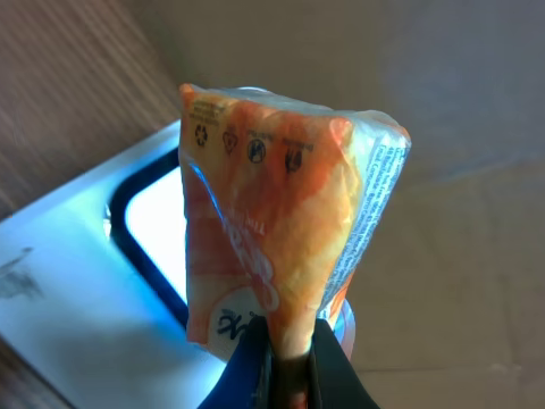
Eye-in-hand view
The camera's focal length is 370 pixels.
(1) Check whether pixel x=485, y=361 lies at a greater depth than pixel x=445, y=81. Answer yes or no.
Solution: Yes
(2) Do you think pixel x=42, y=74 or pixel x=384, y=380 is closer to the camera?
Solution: Pixel x=42, y=74
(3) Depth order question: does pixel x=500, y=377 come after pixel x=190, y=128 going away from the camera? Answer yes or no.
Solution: Yes
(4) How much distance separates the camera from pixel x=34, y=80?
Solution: Roughly 7.0 inches
